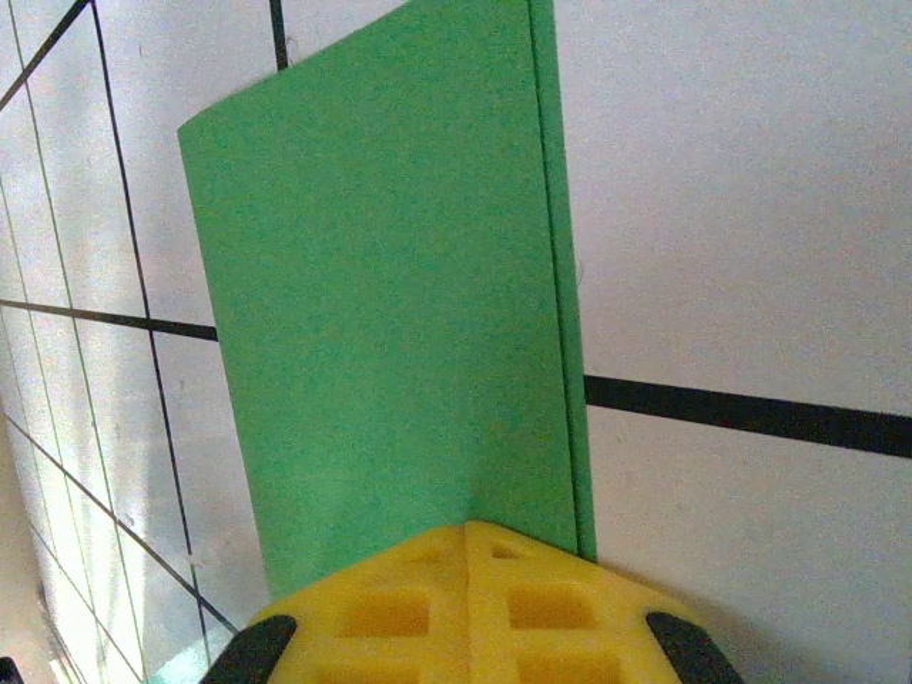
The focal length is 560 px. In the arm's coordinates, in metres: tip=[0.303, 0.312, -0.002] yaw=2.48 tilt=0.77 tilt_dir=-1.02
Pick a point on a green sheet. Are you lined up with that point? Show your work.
Green sheet: pixel (375, 203)
Going straight down, the gripper lands at: (468, 555)
Error right in the image ≈ -0.008 m
Error up in the image ≈ 0.057 m
Image right, in the arm's axes = (cos(yaw), sin(yaw)) = (cos(2.48), sin(2.48)) = (-0.789, 0.614)
Image up, in the arm's axes = (-sin(yaw), cos(yaw)) = (-0.614, -0.789)
Move = error right × image right + error up × image up = -0.008 × (-0.789, 0.614) + 0.057 × (-0.614, -0.789) = (-0.029, -0.050) m
Goal = tip + move = (0.303, 0.312) + (-0.029, -0.050) = (0.274, 0.262) m
Length of the move = √((-0.029)² + (-0.050)²) = 0.058 m
Lined up (within 0.02 m)? 0.058 ≥ 0.02, so no
